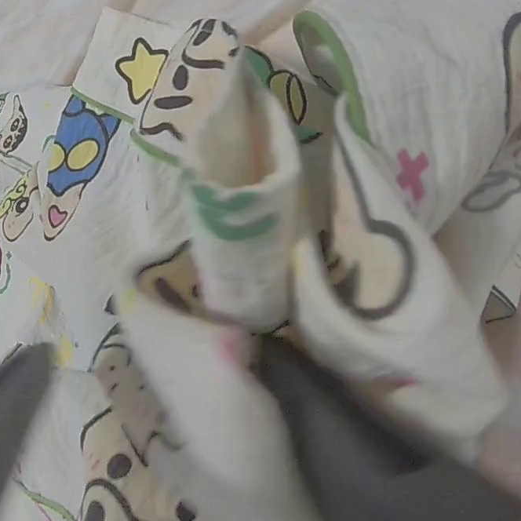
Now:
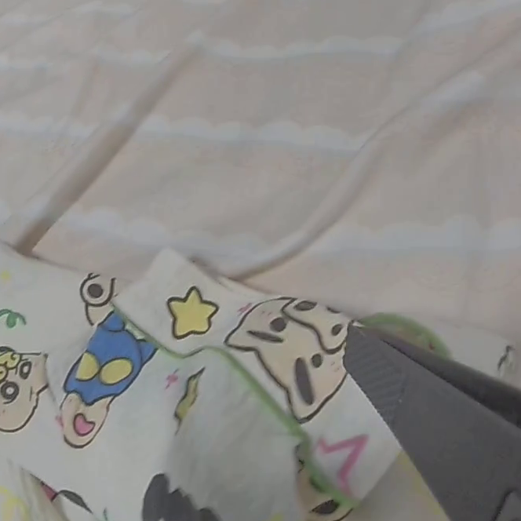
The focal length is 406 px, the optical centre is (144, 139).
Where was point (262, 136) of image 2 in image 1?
out of view
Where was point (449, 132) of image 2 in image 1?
out of view
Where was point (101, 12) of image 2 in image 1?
out of view
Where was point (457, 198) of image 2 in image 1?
out of view
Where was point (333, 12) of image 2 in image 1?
out of view
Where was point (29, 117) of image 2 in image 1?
out of view
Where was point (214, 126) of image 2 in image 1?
out of view
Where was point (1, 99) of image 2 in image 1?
out of view
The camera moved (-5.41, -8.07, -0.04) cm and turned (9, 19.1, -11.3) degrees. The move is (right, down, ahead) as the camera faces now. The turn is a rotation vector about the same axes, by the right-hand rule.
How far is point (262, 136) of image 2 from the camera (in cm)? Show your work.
Same point in image 1: out of view, so can't triangulate
Depth ≈ 23.6 cm
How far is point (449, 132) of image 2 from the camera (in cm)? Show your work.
Same point in image 1: out of view, so can't triangulate
Depth ≈ 17.4 cm
